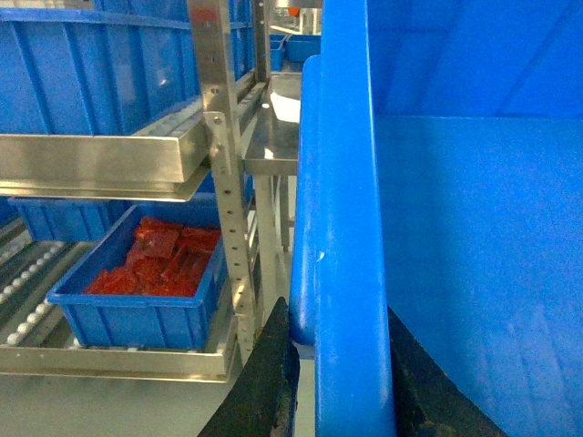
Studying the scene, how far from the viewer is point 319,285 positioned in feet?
0.25

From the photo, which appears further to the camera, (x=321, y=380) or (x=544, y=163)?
(x=544, y=163)

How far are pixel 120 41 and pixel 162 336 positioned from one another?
0.62 m

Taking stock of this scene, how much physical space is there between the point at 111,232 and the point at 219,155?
0.55 meters

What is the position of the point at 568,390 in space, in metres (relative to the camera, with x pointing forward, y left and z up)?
(0.208, -0.153, -0.093)

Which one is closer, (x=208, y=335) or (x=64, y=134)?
(x=64, y=134)

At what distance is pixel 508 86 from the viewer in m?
0.27

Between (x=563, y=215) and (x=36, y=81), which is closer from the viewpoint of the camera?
(x=563, y=215)

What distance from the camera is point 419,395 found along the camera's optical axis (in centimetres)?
6.5

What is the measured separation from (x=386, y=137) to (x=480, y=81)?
76mm

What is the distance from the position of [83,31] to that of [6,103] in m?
0.15

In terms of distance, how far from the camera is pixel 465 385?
210mm

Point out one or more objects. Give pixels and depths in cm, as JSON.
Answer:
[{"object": "blue box", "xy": [92, 76], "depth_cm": 47.9}]

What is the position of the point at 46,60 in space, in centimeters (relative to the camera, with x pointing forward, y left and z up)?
(46.3, 32.2, 21.2)

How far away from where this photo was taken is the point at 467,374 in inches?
8.49

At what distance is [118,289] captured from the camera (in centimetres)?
92.1

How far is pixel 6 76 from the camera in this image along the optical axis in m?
0.47

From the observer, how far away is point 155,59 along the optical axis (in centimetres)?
61.8
